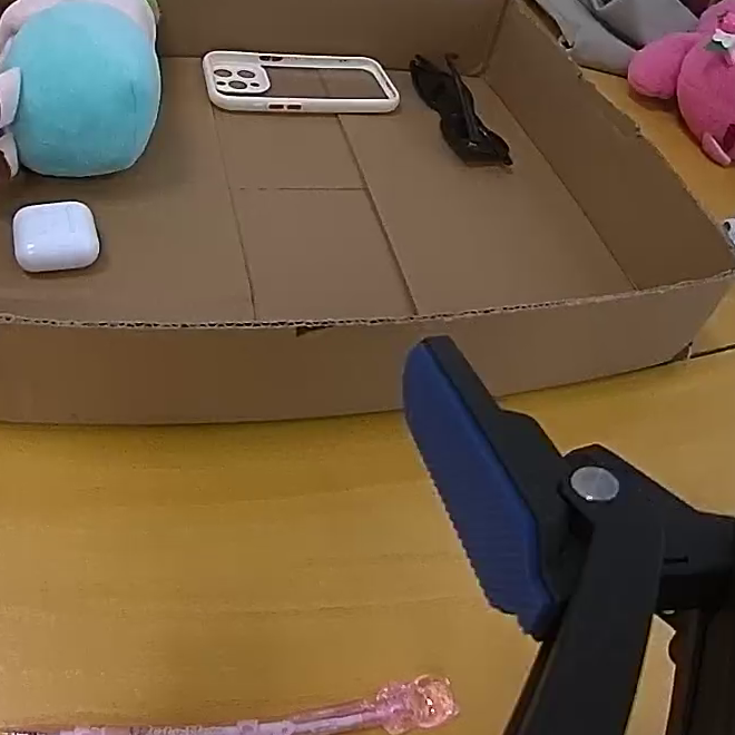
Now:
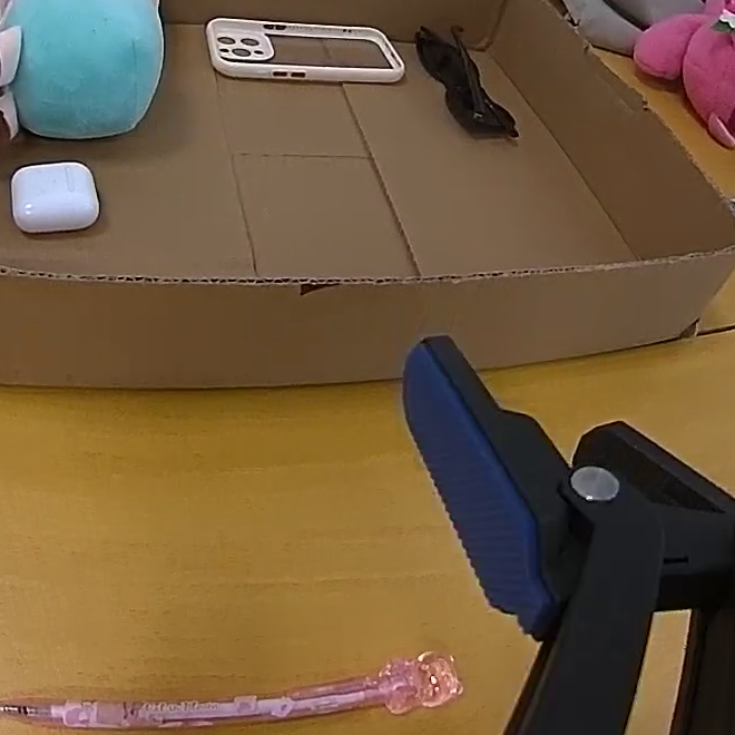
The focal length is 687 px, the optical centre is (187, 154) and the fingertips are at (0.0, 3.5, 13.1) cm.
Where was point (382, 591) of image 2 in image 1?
[380, 618]
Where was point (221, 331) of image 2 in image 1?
[220, 371]
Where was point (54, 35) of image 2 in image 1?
[53, 76]
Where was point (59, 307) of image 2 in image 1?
[62, 352]
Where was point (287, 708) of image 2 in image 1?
[289, 731]
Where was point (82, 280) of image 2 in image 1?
[84, 326]
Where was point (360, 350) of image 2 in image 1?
[357, 382]
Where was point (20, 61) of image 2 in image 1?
[20, 103]
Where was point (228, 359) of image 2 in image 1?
[228, 396]
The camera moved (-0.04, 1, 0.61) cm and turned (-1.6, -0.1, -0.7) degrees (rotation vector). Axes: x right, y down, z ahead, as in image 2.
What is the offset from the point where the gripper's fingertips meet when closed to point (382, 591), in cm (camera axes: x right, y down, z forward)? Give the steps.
In image 1: (380, 618)
Lens distortion: too large to triangulate
Estimated depth: about 21.0 cm
Right of the camera: about 7.3 cm
Down from the camera: about 16.2 cm
From the fingertips = (right, down, depth) - fingertips = (7.3, 16.2, 21.0) - (0.0, 3.5, 13.1) = (7.3, 12.7, 7.9) cm
Between the fingers? no
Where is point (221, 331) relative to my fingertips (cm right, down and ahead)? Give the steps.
In image 1: (220, 371)
Lens distortion: too large to triangulate
Estimated depth: about 24.1 cm
Right of the camera = (x - centre x) * depth / focal length = (221 - 187) * 24.1 / 687 = 1.2 cm
Down from the camera = (y - centre y) * depth / focal length = (331 - 154) * 24.1 / 687 = 6.2 cm
From the fingertips = (right, down, depth) - fingertips = (1.2, 6.2, 24.1) - (0.0, 3.5, 13.1) = (1.2, 2.7, 11.0) cm
Between the fingers? no
